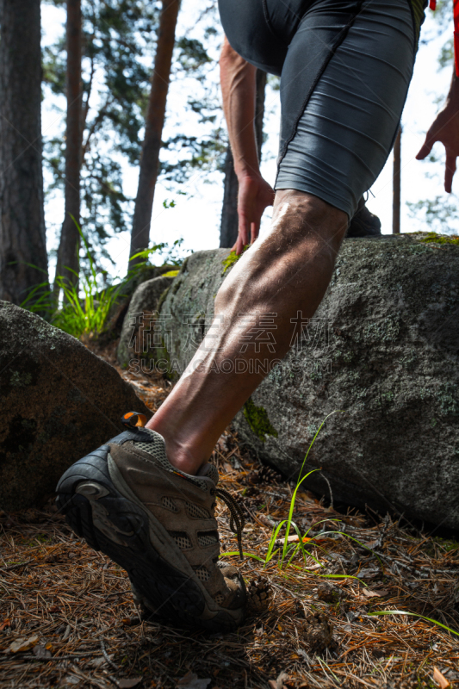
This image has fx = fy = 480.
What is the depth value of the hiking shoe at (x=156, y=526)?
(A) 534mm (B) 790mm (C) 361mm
A

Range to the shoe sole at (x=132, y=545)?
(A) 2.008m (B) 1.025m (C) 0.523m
C

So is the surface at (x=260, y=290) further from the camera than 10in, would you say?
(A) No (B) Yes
B

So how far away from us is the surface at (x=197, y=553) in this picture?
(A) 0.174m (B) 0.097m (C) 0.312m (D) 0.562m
D

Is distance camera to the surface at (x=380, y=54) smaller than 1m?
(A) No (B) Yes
B

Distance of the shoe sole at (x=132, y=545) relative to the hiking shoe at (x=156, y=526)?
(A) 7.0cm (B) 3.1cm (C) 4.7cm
B

